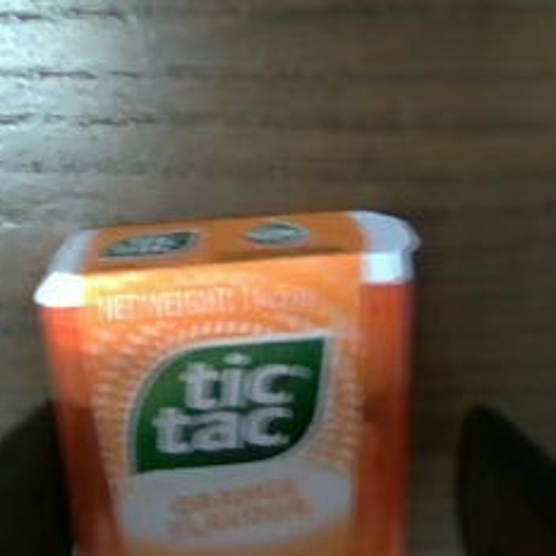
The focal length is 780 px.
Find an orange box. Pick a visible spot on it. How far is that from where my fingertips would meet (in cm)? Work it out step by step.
Where the fingertips would meet: at (255, 452), depth ≈ 9.6 cm
Orange box: at (226, 322), depth ≈ 7.7 cm
Ahead = object depth − fingertip depth = 7.7 − 9.6 = -1.9 cm
Right of the fingertips ≈ -0.3 cm
Down from the fingertips ≈ -2.0 cm
Total distance = √(ahead² + right² + down²) = √((-1.9)² + (-0.3)² + (-2.0)²) = 2.8 cm
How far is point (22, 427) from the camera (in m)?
0.085
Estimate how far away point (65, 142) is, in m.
0.086
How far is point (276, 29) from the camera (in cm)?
8.5
